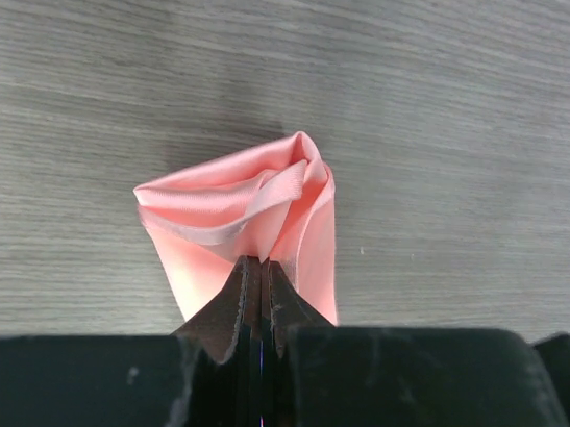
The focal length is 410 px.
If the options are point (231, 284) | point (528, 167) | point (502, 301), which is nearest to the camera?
point (231, 284)

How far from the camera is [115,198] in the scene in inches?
6.65

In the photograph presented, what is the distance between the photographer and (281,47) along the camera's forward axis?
0.552ft

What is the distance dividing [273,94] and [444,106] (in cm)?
8.9

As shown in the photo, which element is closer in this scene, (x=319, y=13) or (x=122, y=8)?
(x=122, y=8)

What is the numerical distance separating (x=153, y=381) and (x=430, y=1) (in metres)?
0.198

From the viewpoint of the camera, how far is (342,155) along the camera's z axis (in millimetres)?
197

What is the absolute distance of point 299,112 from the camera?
0.596 feet

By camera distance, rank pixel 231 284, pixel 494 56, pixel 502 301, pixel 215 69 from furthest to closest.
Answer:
pixel 502 301 > pixel 494 56 > pixel 215 69 > pixel 231 284

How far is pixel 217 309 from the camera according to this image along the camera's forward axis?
9.5 cm

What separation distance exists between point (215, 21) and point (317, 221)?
0.283 feet

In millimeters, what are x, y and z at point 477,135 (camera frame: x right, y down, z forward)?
(101, -41, 219)

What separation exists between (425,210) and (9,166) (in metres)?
0.198

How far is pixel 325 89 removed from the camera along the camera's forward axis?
0.181 m

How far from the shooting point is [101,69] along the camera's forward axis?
0.150m

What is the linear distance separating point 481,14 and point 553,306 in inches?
8.65

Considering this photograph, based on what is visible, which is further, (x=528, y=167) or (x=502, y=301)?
(x=502, y=301)

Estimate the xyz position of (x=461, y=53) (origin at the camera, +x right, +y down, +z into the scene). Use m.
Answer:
(0.083, -0.076, 0.196)

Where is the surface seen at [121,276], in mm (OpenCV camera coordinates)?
(-75, 29, 183)

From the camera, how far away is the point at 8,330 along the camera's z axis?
175mm

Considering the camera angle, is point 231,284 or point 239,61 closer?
point 231,284

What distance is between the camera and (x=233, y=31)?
0.160 meters

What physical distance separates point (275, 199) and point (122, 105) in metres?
0.071
